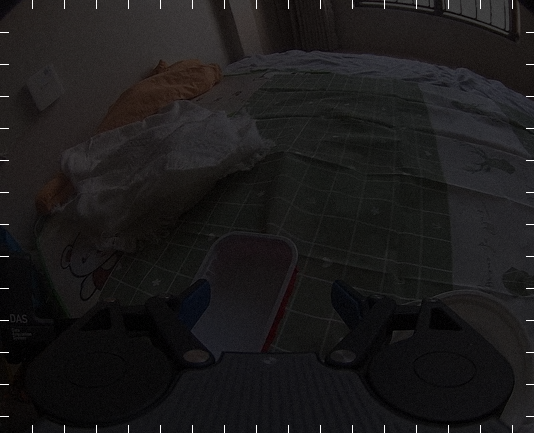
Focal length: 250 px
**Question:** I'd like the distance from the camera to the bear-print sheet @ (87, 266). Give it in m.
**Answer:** 0.398

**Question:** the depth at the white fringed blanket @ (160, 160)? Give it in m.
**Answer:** 0.405

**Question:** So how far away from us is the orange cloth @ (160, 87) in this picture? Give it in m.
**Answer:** 0.784

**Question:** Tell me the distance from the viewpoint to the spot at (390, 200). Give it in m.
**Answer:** 0.356

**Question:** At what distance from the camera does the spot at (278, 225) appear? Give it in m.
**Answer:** 0.343

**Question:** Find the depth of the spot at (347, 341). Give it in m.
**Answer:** 0.061

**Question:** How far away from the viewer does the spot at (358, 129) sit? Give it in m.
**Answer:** 0.504

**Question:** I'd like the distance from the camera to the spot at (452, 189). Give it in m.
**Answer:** 0.346

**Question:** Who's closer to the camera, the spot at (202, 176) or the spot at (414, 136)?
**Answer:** spot at (202, 176)

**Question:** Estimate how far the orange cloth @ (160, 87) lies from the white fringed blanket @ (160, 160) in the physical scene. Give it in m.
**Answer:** 0.604

